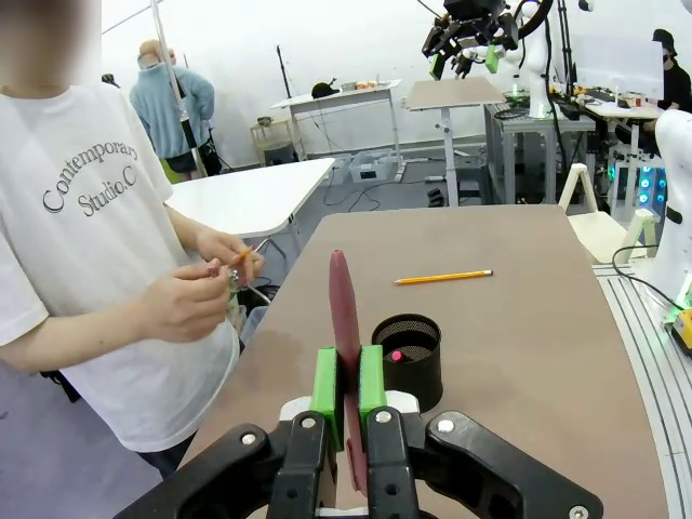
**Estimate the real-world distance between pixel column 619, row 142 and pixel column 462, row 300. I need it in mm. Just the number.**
2341

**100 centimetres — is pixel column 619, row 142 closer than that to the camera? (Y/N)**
N

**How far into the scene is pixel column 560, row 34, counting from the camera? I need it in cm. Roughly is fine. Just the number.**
218

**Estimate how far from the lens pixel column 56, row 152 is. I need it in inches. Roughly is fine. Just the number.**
16

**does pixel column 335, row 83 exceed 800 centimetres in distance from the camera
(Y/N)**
N

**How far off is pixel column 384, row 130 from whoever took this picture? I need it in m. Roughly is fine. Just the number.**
4.20

